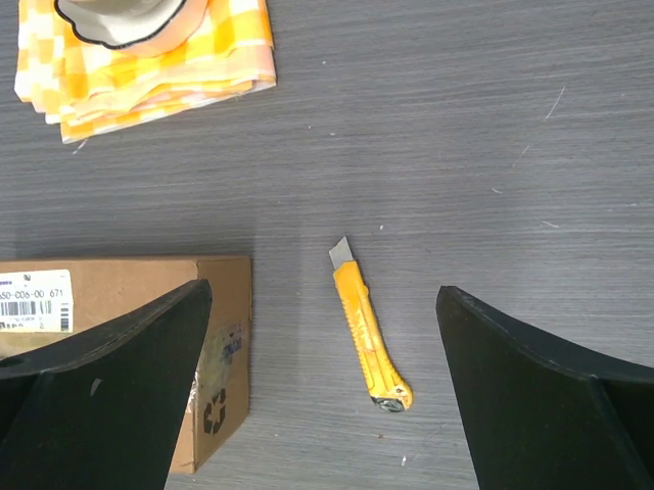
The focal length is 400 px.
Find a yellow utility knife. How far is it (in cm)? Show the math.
Location: (391, 395)
Opposite edges: (330, 250), (398, 411)
Span in pixels = √((398 - 330)² + (411 - 250)²) = 175 px
Physical span ≈ 14.3 cm
Distance from the camera = focal length · physical span / span in pixels = 400 · 14.3 / 175 = 32.7 cm
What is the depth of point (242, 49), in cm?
34.1
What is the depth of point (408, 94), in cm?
33.4
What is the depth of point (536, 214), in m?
0.313
